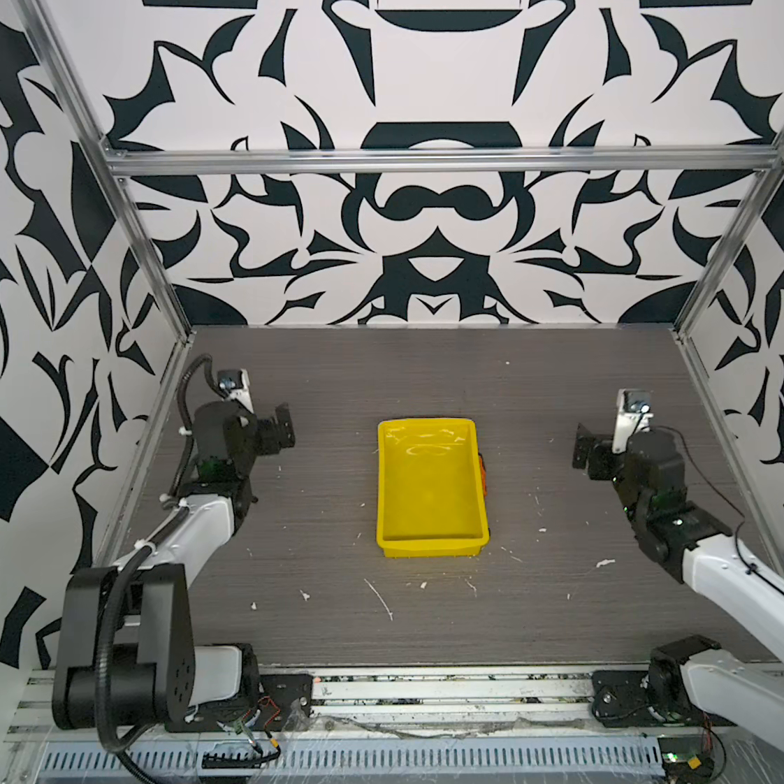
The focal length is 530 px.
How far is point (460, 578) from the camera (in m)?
0.871
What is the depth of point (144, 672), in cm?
42.5
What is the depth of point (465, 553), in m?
0.886
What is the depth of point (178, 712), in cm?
45.1
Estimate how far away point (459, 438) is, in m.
1.022
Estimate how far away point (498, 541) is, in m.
0.914
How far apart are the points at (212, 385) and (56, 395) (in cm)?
30.9
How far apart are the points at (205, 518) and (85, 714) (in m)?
0.203
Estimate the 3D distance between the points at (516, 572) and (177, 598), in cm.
58.4
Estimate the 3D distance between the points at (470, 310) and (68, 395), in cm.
82.3
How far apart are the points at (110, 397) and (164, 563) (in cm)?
64.8
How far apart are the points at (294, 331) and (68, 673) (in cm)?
89.6
